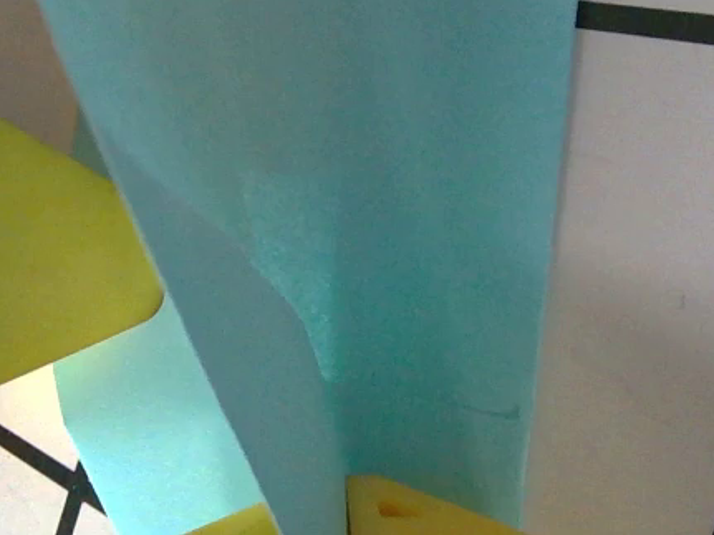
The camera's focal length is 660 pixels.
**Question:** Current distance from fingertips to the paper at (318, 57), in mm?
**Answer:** approx 70 millimetres

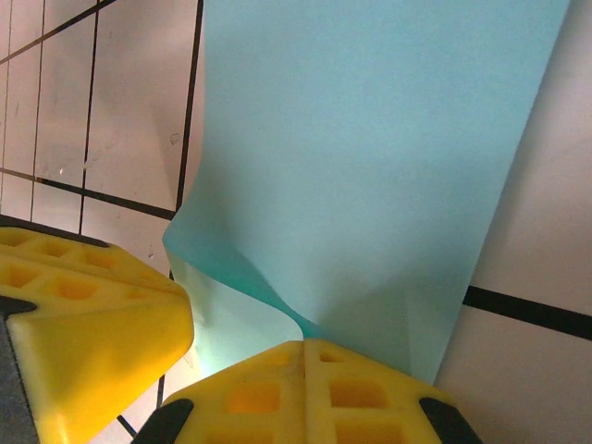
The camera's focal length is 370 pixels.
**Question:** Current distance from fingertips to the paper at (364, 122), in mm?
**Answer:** approx 61 millimetres

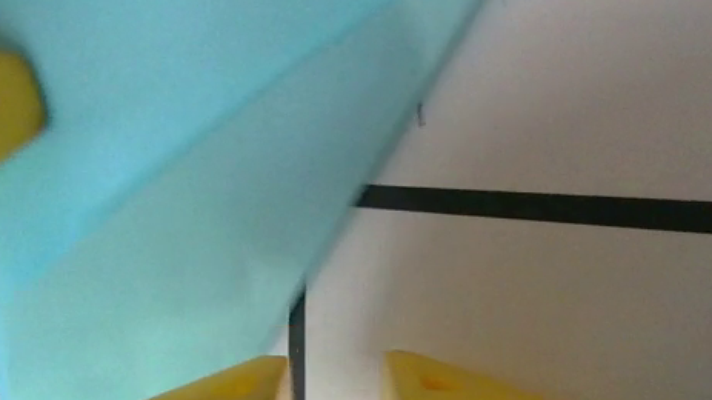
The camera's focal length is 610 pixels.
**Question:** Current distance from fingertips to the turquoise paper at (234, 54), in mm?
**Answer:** approx 60 millimetres

